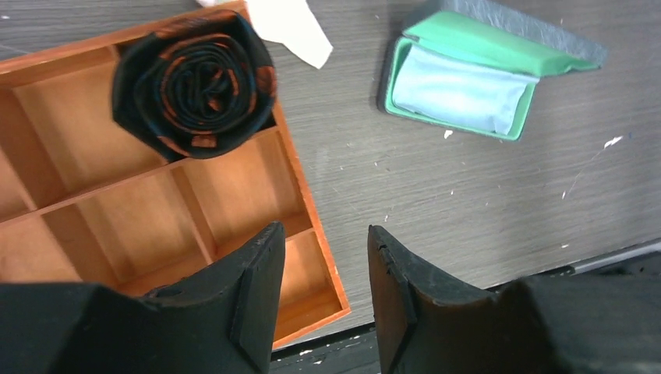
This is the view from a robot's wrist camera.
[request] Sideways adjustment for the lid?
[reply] right: 114 mm
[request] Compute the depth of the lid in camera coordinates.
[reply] approx. 258 mm
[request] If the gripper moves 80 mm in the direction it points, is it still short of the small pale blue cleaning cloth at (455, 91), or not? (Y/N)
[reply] Y
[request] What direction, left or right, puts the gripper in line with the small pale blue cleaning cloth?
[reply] right
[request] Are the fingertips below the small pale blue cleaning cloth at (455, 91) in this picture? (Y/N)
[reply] Y
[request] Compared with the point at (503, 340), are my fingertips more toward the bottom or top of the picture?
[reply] top
